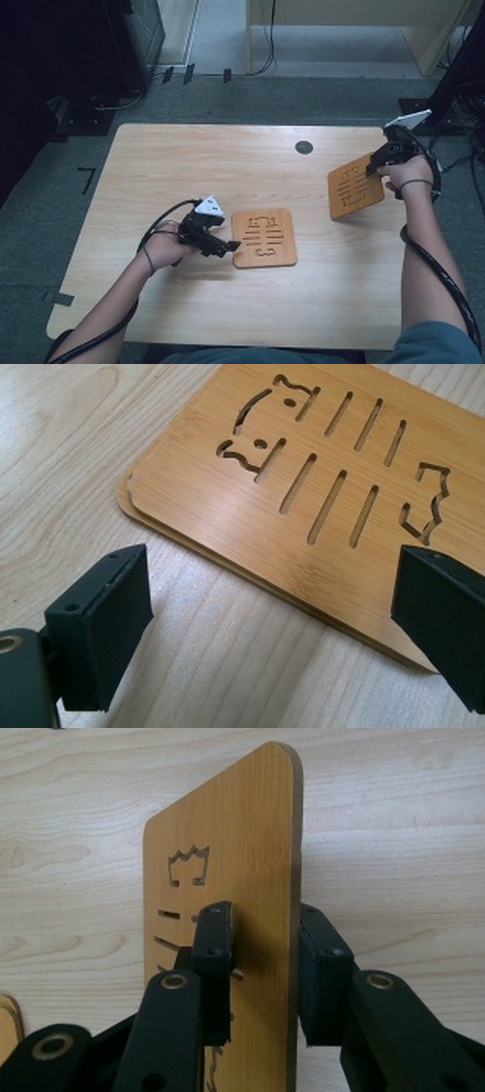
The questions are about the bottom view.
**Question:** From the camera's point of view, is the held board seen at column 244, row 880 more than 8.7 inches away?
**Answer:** no

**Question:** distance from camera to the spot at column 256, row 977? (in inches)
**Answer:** Looks like 3.5 inches.

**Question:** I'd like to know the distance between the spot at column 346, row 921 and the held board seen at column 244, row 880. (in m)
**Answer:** It comes to 0.106 metres.

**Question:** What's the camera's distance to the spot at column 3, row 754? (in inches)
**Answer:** It's 8.7 inches away.

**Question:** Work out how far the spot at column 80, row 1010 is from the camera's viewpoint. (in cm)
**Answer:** Depth: 22.0 centimetres.

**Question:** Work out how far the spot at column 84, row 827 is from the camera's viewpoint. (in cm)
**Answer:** Around 21.1 centimetres.

